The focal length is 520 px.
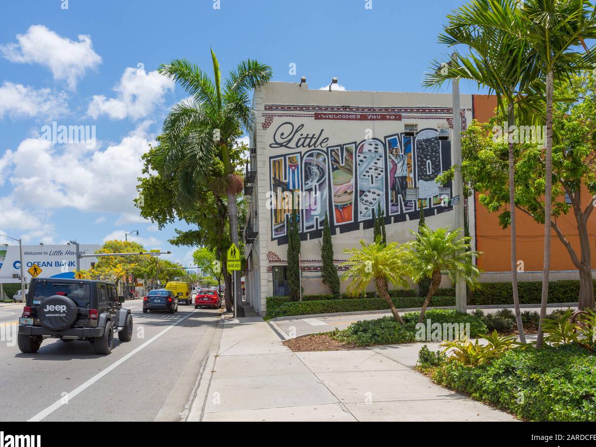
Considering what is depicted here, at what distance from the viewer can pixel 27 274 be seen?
240ft

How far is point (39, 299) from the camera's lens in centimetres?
1249

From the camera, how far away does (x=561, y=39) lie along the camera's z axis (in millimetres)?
8225

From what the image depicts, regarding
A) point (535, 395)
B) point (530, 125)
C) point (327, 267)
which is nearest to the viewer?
point (535, 395)

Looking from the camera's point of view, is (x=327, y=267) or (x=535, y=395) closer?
(x=535, y=395)

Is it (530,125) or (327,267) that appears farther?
(327,267)

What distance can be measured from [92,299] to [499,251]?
2343 cm

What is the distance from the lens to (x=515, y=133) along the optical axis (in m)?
12.9

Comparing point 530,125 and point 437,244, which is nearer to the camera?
point 530,125

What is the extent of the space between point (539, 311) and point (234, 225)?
50.4 ft

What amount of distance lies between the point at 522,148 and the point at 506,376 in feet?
31.8

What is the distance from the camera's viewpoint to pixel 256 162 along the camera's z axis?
27052 millimetres

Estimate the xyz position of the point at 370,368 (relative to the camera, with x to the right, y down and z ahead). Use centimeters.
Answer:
(143, 283, 1020)

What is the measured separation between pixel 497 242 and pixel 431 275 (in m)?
16.9

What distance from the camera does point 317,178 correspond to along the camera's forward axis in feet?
90.3

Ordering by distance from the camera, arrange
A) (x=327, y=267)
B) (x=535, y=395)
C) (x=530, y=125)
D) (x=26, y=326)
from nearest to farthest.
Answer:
(x=535, y=395), (x=530, y=125), (x=26, y=326), (x=327, y=267)

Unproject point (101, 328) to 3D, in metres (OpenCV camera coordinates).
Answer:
(-4.74, 2.53, 12.51)

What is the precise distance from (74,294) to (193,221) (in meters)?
22.4

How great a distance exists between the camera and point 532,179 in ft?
50.7

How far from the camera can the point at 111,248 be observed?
70137 mm

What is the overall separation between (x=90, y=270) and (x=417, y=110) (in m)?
50.6

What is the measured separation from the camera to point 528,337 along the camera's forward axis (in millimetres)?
13329
